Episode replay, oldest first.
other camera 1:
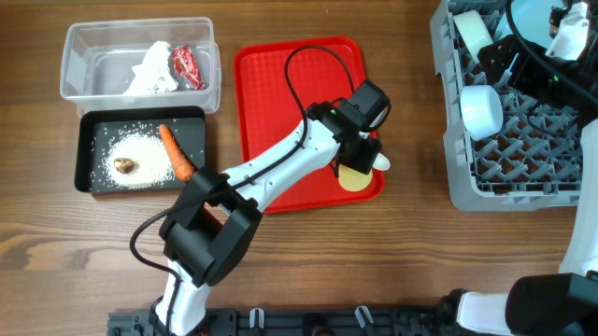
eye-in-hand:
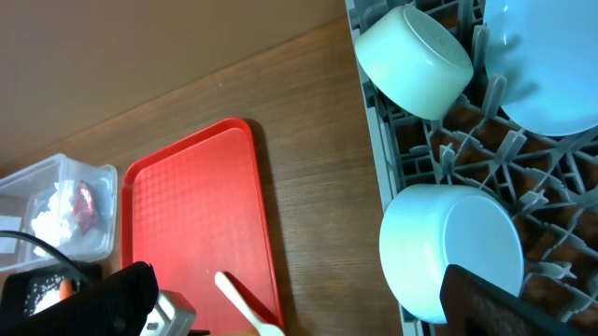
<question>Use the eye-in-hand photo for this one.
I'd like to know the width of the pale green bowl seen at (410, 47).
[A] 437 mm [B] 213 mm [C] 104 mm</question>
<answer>C</answer>
